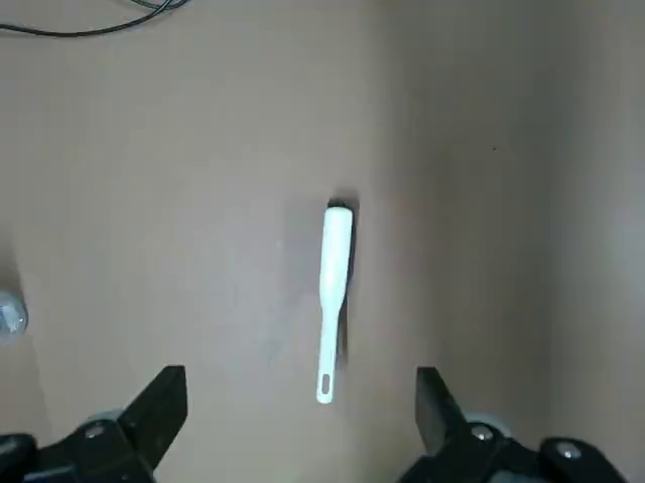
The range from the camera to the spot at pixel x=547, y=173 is 56.8cm.
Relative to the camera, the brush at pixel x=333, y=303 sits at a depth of 56.1cm.
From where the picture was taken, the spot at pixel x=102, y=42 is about 55.8cm away.
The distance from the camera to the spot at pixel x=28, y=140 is 58.4cm.
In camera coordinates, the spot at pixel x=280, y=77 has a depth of 55.8cm.
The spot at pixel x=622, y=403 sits 62.5cm from the camera.
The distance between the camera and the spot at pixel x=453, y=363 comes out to 62.3cm.
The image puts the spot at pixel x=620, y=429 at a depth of 63.3cm.
